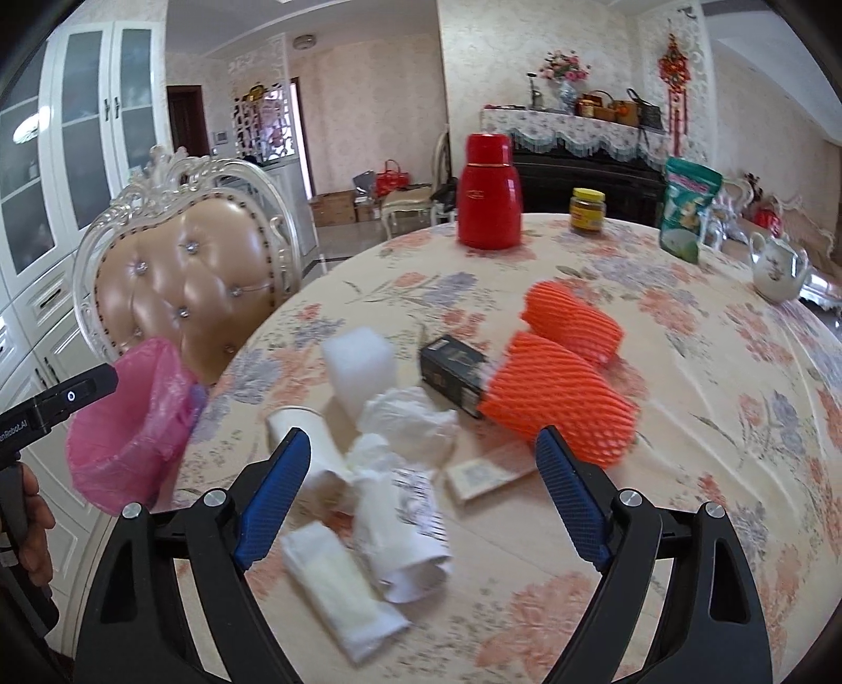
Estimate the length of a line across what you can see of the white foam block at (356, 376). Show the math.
Physical span ≈ 6.0 cm
Edges: (332, 385), (395, 362)
Span in pixels = √((395 - 332)² + (385 - 362)²) = 67 px
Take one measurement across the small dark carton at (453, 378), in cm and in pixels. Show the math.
Physical span ≈ 5.3 cm
Edges: (442, 395), (474, 349)
Span in pixels = √((474 - 442)² + (395 - 349)²) = 56 px
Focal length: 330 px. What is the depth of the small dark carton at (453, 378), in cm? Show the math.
Distance = focal length × physical span / span in pixels = 330 × 5.3 / 56 = 31.2 cm
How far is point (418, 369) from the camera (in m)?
0.35
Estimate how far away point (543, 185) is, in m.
1.98
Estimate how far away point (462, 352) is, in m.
0.31
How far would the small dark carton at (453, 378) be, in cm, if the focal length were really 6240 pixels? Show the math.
Distance = focal length × physical span / span in pixels = 6240 × 5.3 / 56 = 590.6 cm
